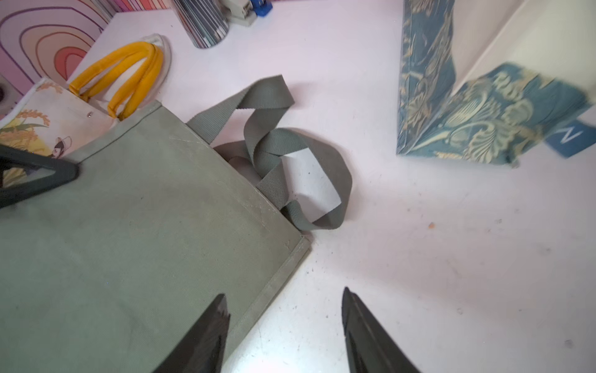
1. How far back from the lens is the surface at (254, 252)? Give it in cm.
21.9cm
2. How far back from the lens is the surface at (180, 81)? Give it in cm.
41.8cm
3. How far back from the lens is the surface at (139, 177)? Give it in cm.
22.8cm
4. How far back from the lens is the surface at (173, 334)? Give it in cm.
18.8cm
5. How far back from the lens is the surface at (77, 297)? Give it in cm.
18.6cm
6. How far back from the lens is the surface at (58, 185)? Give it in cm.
21.2cm
